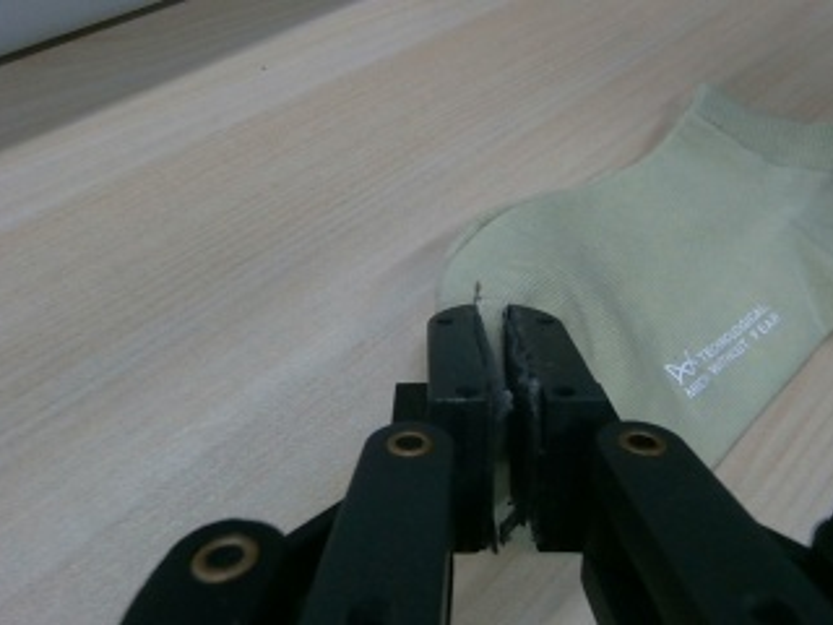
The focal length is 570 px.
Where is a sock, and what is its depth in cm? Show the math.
Location: (698, 261)
Endpoints: (621, 172), (782, 384)
Span in the image = sqrt((782 - 621)**2 + (384 - 172)**2) = 266 px
True span ~ 8.1 cm
Depth = focal length * true span / span in the image = 570 * 8.1 / 266 = 17.4 cm
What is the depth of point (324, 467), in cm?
12.4
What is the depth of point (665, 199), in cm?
18.4
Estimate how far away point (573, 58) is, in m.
0.218
